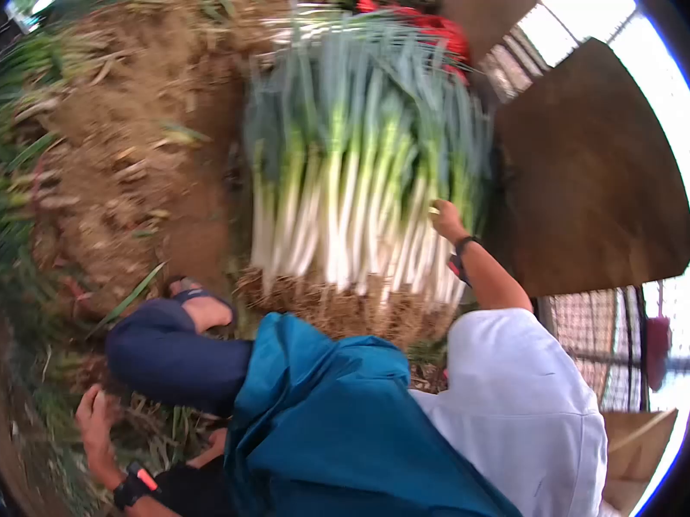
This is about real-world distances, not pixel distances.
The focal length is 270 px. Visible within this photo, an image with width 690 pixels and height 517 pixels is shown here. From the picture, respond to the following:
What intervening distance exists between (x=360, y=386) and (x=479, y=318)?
0.569ft

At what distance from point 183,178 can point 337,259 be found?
0.63 metres

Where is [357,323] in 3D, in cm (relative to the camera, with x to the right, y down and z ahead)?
(3.7, 17.9, 71.5)

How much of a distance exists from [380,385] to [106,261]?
2.705 feet

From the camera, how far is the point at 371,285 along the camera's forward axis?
0.67 m

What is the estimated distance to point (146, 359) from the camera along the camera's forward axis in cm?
32.0

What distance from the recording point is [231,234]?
2.561ft

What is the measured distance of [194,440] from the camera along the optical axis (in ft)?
2.03

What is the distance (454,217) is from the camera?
578 millimetres

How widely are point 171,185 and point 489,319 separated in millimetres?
970

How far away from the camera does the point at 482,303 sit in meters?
0.40

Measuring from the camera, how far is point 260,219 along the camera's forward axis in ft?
2.44

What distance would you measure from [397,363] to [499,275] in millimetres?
233

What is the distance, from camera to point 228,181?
81.3 centimetres

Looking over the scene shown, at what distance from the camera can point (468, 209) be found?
30.46 inches

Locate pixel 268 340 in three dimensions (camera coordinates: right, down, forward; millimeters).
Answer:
(-121, 133, 401)

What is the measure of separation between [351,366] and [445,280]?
499mm

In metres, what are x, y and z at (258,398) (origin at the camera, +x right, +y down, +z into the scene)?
(-0.125, 0.210, 0.340)
